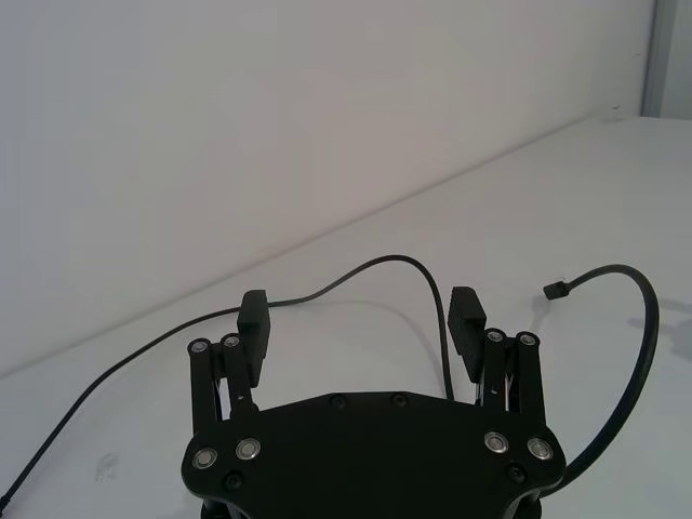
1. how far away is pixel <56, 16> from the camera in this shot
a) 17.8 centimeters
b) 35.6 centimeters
b
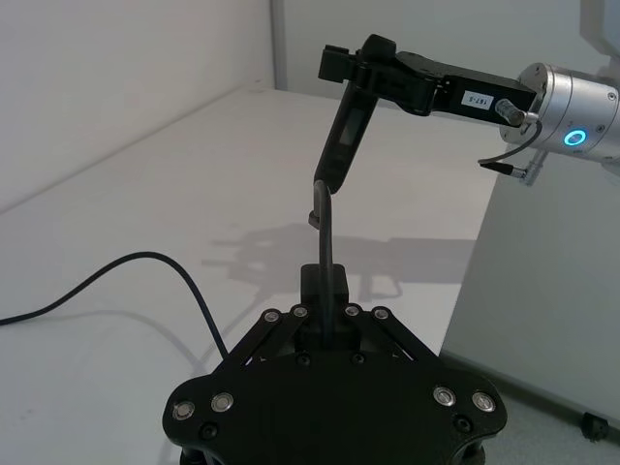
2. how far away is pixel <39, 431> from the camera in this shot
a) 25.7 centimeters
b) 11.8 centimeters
a
